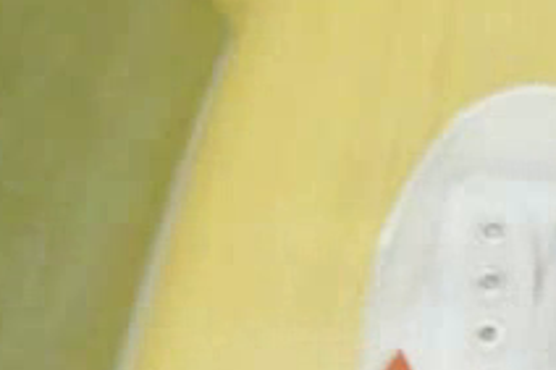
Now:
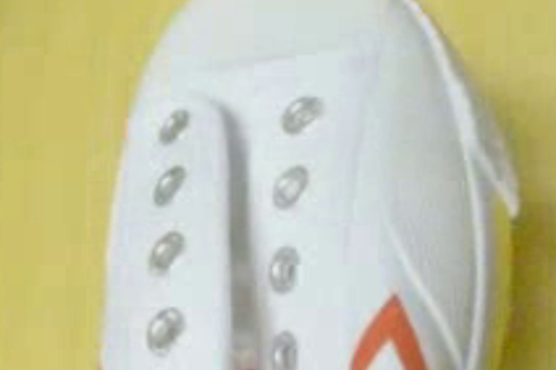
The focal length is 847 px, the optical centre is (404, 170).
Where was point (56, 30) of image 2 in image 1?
out of view
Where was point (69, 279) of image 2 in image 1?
[356, 182]
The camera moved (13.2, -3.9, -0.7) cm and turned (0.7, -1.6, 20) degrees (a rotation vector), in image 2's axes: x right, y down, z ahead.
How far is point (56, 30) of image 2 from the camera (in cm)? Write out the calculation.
In image 1: out of view, so can't triangulate
Depth: about 39.1 cm
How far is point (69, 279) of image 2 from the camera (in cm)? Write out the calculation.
In image 1: (356, 182)
Lens distortion: too large to triangulate
Depth: about 32.8 cm
